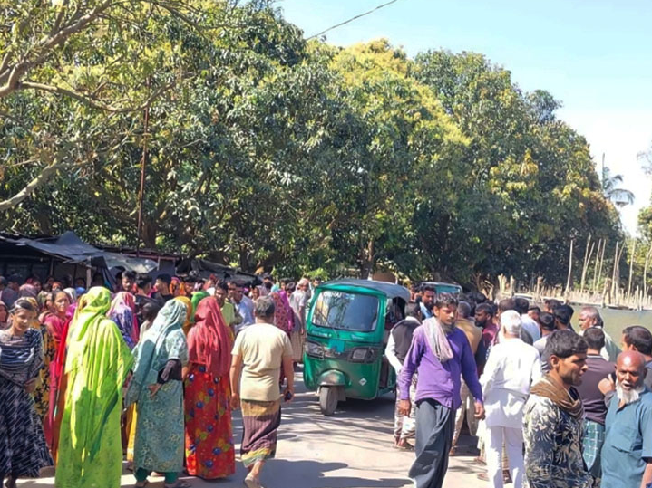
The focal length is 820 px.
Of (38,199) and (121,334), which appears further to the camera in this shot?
(38,199)

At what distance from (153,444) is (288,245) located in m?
17.2

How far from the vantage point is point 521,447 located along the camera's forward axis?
760 cm

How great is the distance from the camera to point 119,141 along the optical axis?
58.0 ft

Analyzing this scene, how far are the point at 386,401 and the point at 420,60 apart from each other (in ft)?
94.4

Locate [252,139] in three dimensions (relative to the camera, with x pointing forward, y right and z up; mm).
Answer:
(19863, -1785, 2533)

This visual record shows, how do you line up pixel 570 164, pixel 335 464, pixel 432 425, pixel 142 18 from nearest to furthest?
1. pixel 432 425
2. pixel 335 464
3. pixel 142 18
4. pixel 570 164

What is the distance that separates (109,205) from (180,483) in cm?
1607

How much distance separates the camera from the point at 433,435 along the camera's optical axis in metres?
6.87

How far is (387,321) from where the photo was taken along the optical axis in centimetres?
1192

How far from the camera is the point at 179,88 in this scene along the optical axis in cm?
1594

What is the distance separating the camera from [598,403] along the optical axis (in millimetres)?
6420

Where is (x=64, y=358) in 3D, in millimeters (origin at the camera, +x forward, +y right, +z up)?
(7095, -2288, -1002)

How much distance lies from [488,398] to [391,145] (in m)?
16.1

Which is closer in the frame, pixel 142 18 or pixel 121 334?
pixel 121 334

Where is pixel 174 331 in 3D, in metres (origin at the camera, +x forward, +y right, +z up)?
(7.29, -1.36, -0.79)

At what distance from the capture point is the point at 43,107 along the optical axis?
18.8 meters

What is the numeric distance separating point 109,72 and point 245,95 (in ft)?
20.9

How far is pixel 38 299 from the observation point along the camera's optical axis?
9.50 m

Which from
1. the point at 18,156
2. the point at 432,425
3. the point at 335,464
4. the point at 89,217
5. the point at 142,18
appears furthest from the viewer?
the point at 89,217

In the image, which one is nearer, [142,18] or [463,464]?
[463,464]

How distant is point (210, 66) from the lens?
2053 centimetres

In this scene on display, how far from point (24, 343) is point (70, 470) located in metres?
1.20
